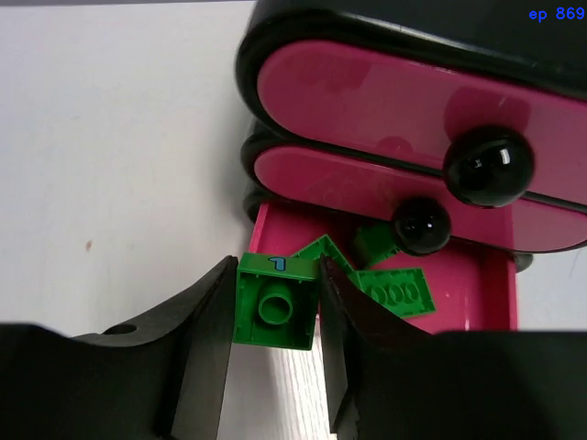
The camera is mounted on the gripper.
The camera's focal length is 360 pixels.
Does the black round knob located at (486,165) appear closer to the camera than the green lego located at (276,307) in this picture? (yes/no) yes
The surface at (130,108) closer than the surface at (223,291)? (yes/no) no
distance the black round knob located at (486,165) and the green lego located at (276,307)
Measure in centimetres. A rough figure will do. 10
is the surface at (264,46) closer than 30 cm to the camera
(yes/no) yes
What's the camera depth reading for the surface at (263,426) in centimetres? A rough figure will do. 22
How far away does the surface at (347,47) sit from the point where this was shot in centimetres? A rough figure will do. 11
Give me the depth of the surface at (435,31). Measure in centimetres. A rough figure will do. 11
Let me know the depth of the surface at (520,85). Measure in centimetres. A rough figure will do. 11
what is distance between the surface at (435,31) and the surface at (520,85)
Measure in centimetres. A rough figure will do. 3
